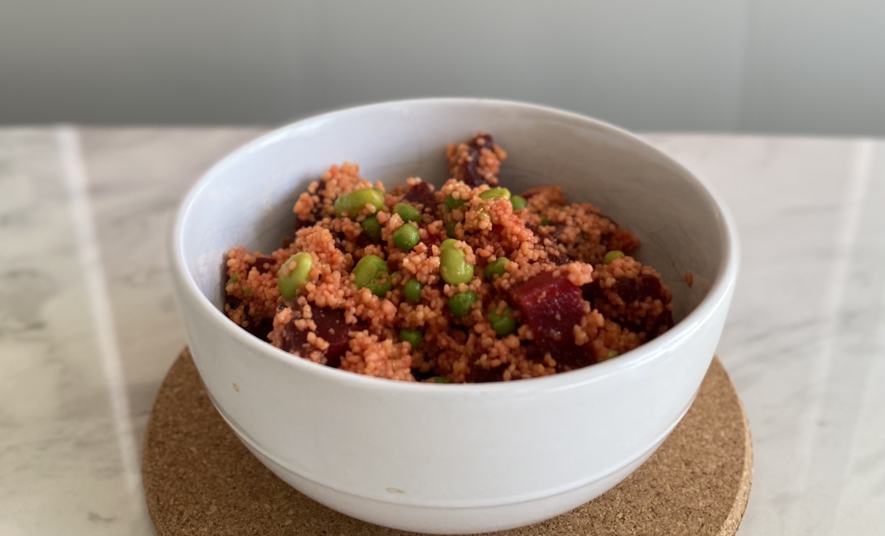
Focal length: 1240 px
Please report the distance between the lens and the point at (617,306). Answer in centimeters. 37.8 cm
Which of these is closer to the viewer: the cork coaster or the white ceramic bowl? the white ceramic bowl
From where this photo was taken, how far away is the bowl rim in centimeters? 30.9 cm
